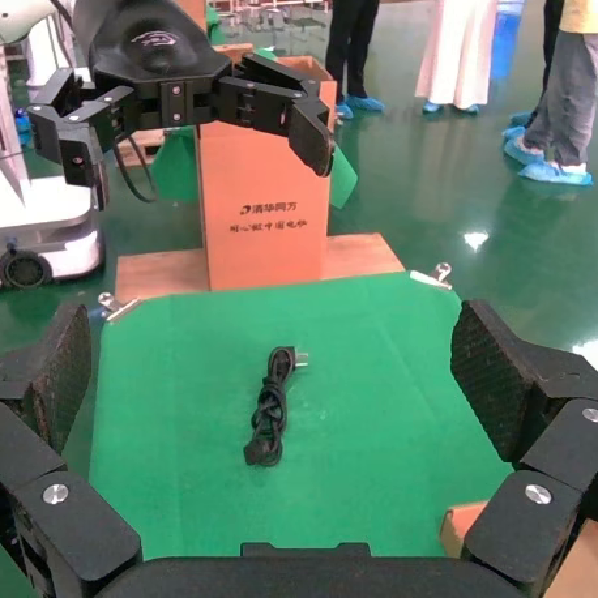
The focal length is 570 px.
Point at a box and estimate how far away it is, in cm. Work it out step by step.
Pixel: (264, 193)
Edges: (201, 208), (328, 197)
Apparent size = sqrt((328 - 201)**2 + (208 - 197)**2) = 127 px
Real size ~ 42.5 cm
Depth = focal length * real size / apparent size = 570 * 42.5 / 127 = 190.7 cm
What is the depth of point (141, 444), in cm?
71.5
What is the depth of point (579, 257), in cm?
220.2
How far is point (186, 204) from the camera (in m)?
2.838
